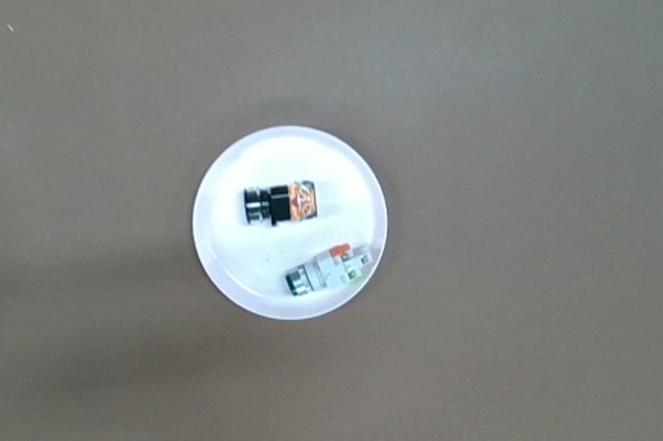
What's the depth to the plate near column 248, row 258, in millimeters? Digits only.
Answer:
576
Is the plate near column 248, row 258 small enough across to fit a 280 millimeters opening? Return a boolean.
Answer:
true
